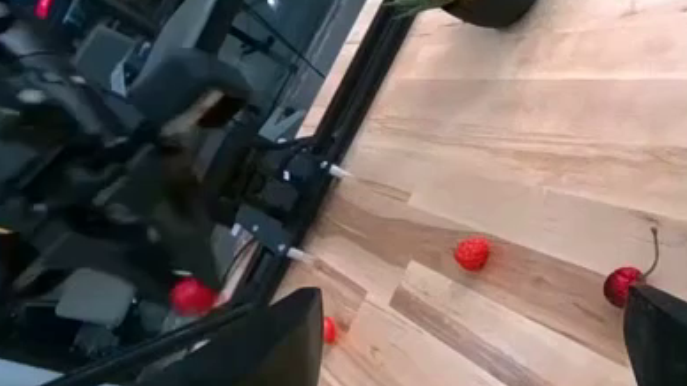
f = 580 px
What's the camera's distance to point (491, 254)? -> About 40.6 centimetres.
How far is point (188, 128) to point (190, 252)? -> About 6.9 centimetres.
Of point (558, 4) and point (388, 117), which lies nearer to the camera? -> Point (558, 4).
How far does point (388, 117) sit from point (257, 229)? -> About 21.8 centimetres.
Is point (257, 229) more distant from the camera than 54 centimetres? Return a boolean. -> True
